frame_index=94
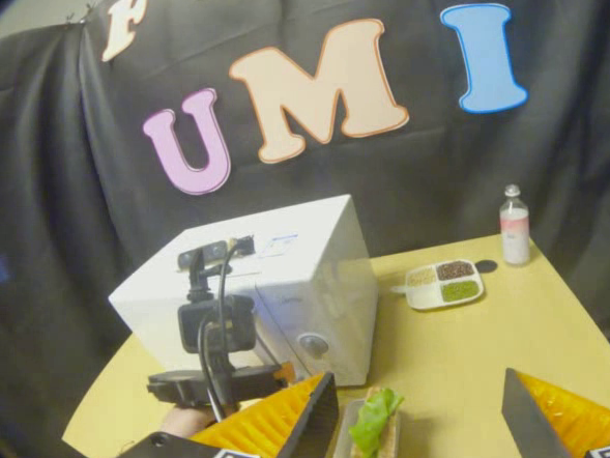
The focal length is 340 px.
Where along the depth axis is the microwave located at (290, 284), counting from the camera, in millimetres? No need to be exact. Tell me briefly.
The depth of the microwave located at (290, 284) is 399 mm.

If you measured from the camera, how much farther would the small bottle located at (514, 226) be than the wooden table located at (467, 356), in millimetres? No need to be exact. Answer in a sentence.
The small bottle located at (514, 226) sits deeper in the scene than the wooden table located at (467, 356), by 114 mm.

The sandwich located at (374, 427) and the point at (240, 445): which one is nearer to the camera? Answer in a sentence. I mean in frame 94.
In the comparison between the sandwich located at (374, 427) and the point at (240, 445), the closer to the camera is the point at (240, 445).

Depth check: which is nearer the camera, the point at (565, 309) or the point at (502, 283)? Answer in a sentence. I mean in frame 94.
Of the point at (502, 283) and the point at (565, 309), the one nearer the lens is the point at (565, 309).

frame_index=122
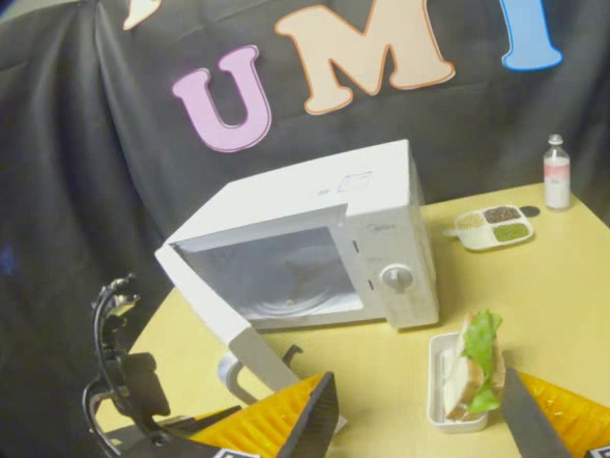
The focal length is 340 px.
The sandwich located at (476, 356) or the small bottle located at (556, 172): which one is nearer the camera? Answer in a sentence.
In the depth comparison of the sandwich located at (476, 356) and the small bottle located at (556, 172), the closer one is the sandwich.

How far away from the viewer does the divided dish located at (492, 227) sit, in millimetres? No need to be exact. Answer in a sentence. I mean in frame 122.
Relative to the camera, the divided dish located at (492, 227) sits at a depth of 627 mm.

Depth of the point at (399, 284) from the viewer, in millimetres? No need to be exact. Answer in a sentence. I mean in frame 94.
The point at (399, 284) appears at a camera distance of 702 mm.

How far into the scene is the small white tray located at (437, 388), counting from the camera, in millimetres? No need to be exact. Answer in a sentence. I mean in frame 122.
From where the picture was taken, the small white tray located at (437, 388) is about 369 mm away.

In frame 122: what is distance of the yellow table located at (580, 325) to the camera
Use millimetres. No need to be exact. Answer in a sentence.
Looking through the camera, the yellow table located at (580, 325) is about 343 mm away.

